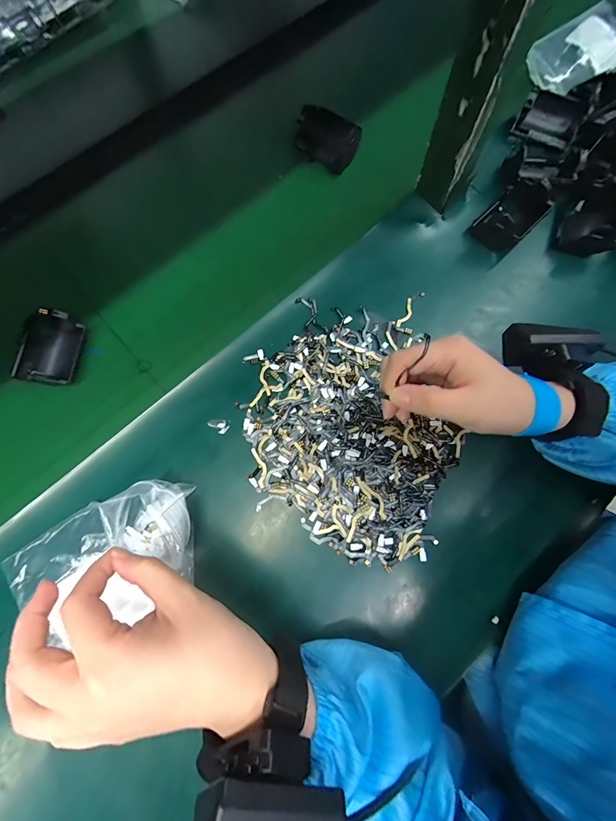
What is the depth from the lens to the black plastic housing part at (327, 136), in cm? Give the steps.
Opposite edges: (297, 119), (357, 150)
True size across the line of sight ≈ 8.2 cm
Size in the image = √((357 − 297)² + (150 − 119)²) = 68 px
Focal length ≈ 330 px
Distance = focal length × true size ÷ size in the image = 330 × 8.2 ÷ 68 = 39.8 cm
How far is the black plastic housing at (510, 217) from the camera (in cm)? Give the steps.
Opposite edges: (481, 246), (544, 183)
True size across the line of sight ≈ 9.7 cm
Size in the image = √((544 − 481)² + (246 − 183)²) = 89 px
Distance = focal length × true size ÷ size in the image = 330 × 9.7 ÷ 89 = 36.0 cm
